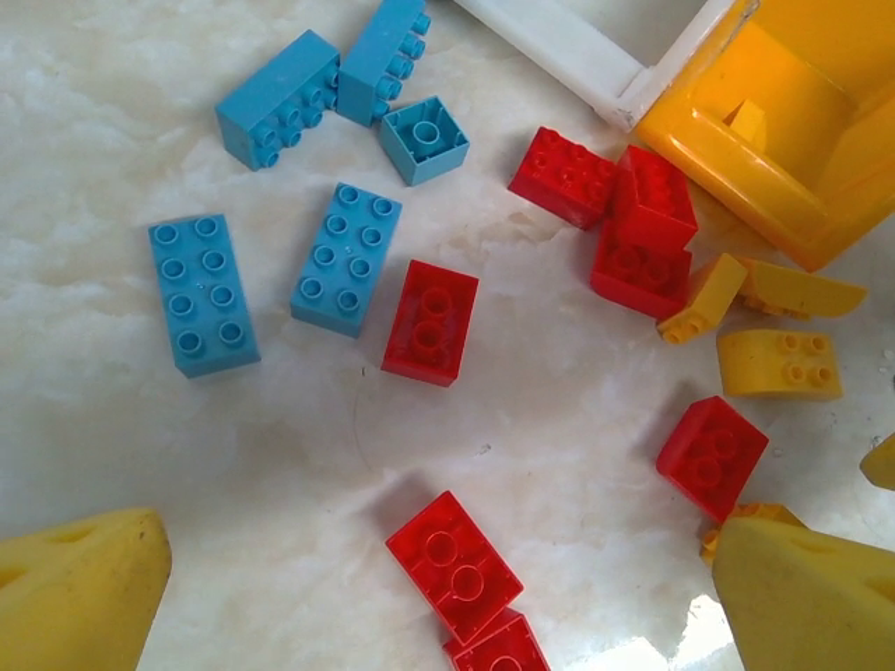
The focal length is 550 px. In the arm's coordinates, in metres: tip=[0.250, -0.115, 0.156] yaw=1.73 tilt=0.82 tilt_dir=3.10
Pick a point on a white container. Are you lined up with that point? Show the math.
White container: pixel (569, 35)
Where the gripper would land if it went straight down: (368, 538)
Error right in the image: about 0.087 m
Error up in the image: about 0.243 m
Image right, in the arm's axes = (cos(yaw), sin(yaw)) = (cos(1.73), sin(1.73)) = (-0.159, 0.987)
Image up, in the arm's axes = (-sin(yaw), cos(yaw)) = (-0.987, -0.159)
Move = error right * image right + error up * image up = 0.087 * (-0.159, 0.987) + 0.243 * (-0.987, -0.159) = (-0.254, 0.047) m
Goal = tip + move = (0.250, -0.115) + (-0.254, 0.047) = (-0.004, -0.068) m
Distance to move = sqrt((-0.254)^2 + 0.047^2) = 0.258 m
Lined up (within 0.02 m)? 0.258 >= 0.02, so no
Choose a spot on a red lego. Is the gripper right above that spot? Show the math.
Red lego: pixel (709, 455)
Where the gripper would land if it went straight down: (368, 538)
Error right in the image: about 0.147 m
Error up in the image: about 0.035 m
Image right, in the arm's axes = (cos(yaw), sin(yaw)) = (cos(1.73), sin(1.73)) = (-0.159, 0.987)
Image up, in the arm's axes = (-sin(yaw), cos(yaw)) = (-0.987, -0.159)
Move = error right * image right + error up * image up = 0.147 * (-0.159, 0.987) + 0.035 * (-0.987, -0.159) = (-0.058, 0.140) m
Goal = tip + move = (0.250, -0.115) + (-0.058, 0.140) = (0.192, 0.025) m
Distance to move = sqrt((-0.058)^2 + 0.140^2) = 0.152 m
Lined up (within 0.02 m)? 0.152 >= 0.02, so no
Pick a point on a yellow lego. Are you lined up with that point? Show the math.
Yellow lego: pixel (765, 362)
Where the gripper would land if it went straight down: (368, 538)
Error right in the image: about 0.188 m
Error up in the image: about 0.082 m
Image right, in the arm's axes = (cos(yaw), sin(yaw)) = (cos(1.73), sin(1.73)) = (-0.159, 0.987)
Image up, in the arm's axes = (-sin(yaw), cos(yaw)) = (-0.987, -0.159)
Move = error right * image right + error up * image up = 0.188 * (-0.159, 0.987) + 0.082 * (-0.987, -0.159) = (-0.111, 0.173) m
Goal = tip + move = (0.250, -0.115) + (-0.111, 0.173) = (0.139, 0.058) m
Distance to move = sqrt((-0.111)^2 + 0.173^2) = 0.206 m
Lined up (within 0.02 m)? 0.206 >= 0.02, so no
